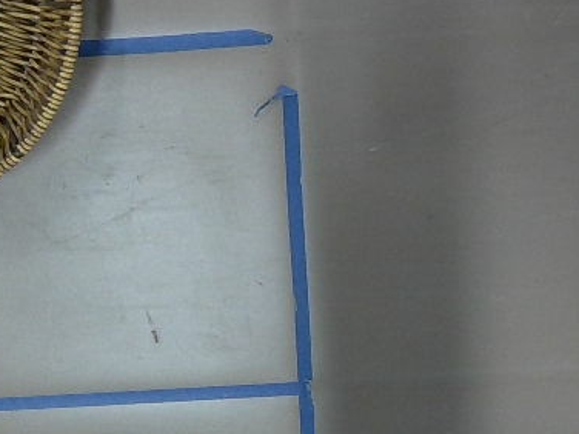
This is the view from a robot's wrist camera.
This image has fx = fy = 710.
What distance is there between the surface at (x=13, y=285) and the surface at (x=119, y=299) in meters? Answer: 0.071 metres
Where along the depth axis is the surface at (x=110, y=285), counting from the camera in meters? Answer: 0.474 metres
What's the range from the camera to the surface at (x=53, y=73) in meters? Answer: 0.415 metres
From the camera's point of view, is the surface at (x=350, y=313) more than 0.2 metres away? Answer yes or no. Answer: yes
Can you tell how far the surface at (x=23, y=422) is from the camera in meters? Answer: 0.495 metres
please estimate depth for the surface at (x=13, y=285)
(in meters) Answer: 0.473 metres
